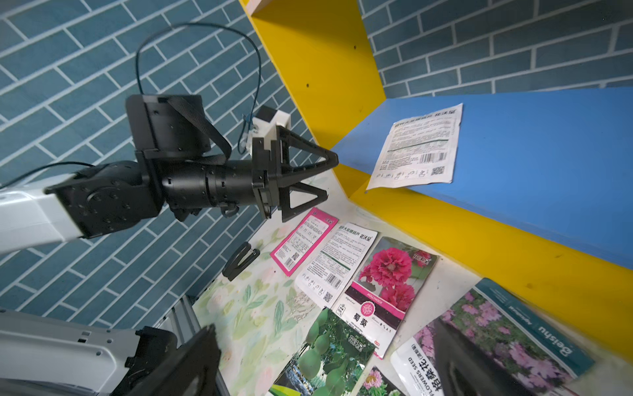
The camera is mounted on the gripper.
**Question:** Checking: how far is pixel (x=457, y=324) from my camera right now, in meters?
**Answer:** About 0.293 m

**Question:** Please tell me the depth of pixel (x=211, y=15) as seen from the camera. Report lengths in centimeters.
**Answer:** About 62.0 cm

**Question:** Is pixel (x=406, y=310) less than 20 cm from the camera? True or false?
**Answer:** False

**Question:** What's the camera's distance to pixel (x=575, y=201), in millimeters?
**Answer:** About 196 mm

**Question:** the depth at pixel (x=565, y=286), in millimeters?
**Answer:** About 264 mm

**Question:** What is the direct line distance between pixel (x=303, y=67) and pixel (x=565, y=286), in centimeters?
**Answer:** About 49.2 cm

